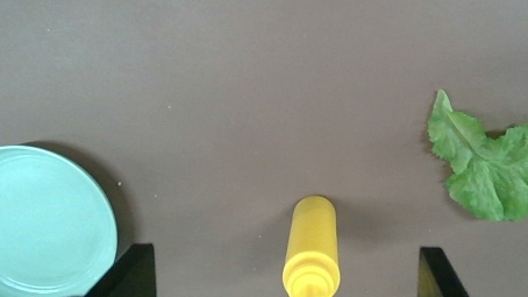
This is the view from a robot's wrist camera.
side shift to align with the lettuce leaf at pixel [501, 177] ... Right by 21.2 centimeters.
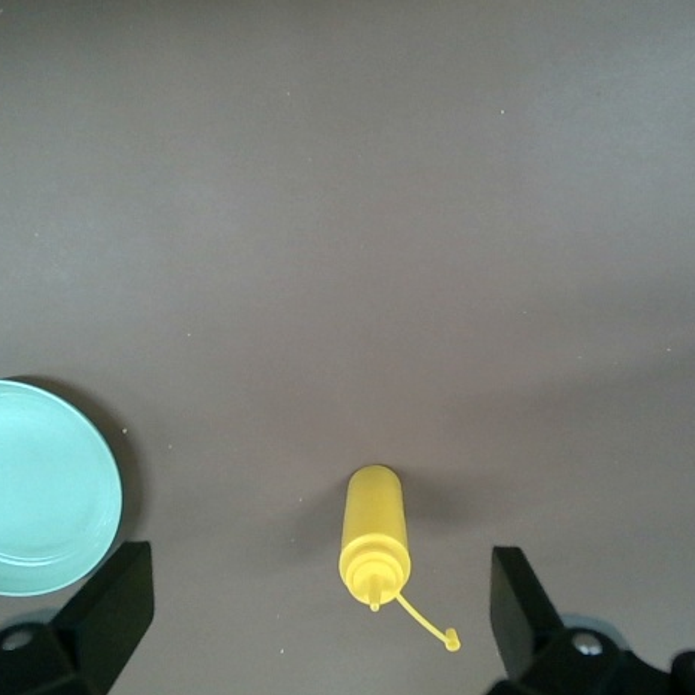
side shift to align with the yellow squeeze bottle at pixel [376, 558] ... Right by 2.0 centimeters.
